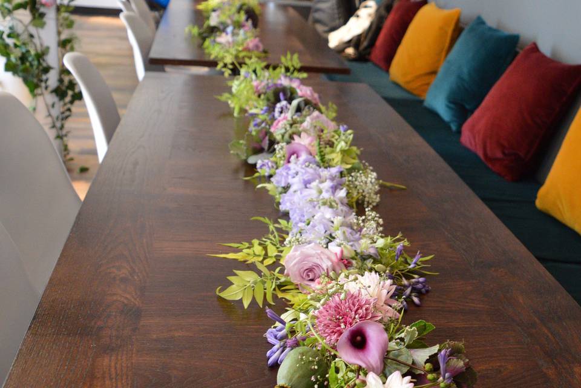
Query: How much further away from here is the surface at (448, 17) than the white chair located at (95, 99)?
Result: Approx. 158cm
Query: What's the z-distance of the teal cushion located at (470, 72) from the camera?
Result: Approx. 423cm
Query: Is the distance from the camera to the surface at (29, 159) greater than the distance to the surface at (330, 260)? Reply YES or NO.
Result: YES
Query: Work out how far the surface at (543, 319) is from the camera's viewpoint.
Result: Approx. 213cm
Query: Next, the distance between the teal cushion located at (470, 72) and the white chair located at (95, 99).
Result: Approx. 190cm
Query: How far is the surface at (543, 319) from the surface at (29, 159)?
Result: Approx. 151cm
